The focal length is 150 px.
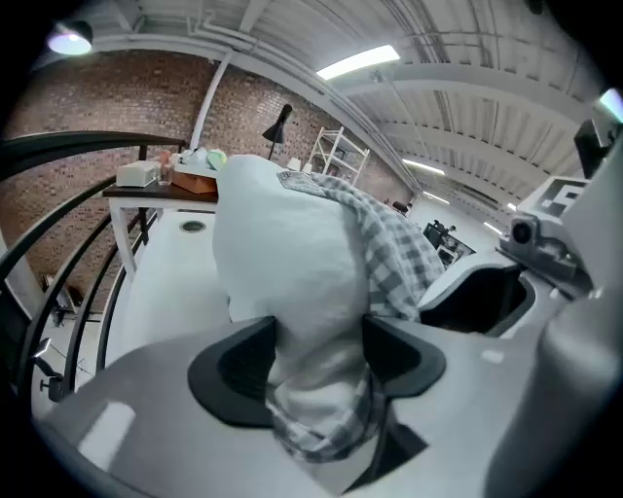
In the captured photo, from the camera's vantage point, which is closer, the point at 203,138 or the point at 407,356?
the point at 407,356

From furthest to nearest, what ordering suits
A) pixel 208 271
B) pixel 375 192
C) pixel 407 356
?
pixel 375 192 > pixel 208 271 > pixel 407 356

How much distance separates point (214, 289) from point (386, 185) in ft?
18.932

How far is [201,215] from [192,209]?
0.899 feet

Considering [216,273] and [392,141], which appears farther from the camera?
[392,141]

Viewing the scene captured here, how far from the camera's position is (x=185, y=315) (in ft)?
0.494

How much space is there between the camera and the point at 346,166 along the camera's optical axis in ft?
9.332

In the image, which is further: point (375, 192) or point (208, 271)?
point (375, 192)

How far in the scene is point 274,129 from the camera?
2.166 ft

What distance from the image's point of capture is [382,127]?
114.31 inches

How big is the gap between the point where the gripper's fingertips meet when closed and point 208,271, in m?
0.227

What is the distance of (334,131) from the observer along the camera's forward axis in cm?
240.3

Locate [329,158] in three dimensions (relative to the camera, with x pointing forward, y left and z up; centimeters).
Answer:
(243.8, -25.6, 157.5)

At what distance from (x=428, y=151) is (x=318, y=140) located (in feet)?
9.800

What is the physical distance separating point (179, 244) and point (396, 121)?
4.200 meters

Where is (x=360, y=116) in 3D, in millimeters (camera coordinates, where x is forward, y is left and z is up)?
(2427, -947, 2699)

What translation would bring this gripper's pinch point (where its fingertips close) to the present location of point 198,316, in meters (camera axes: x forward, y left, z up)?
(0.049, 0.169, -0.046)

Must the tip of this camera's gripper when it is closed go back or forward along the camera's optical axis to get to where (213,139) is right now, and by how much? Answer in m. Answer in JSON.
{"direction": "forward", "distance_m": 1.675}

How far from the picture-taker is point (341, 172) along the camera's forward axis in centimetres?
351.1

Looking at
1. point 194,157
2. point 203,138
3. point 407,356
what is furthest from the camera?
point 203,138

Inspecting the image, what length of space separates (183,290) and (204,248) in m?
0.110

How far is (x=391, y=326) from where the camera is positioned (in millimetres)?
83

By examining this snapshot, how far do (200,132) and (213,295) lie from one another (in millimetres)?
2693

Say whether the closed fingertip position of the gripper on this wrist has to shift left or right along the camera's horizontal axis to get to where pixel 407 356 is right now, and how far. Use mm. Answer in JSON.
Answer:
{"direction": "right", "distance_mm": 42}

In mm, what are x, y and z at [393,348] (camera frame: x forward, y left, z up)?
(72, -47, -63)

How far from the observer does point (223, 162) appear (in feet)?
1.728

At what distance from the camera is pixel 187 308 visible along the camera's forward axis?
0.159m
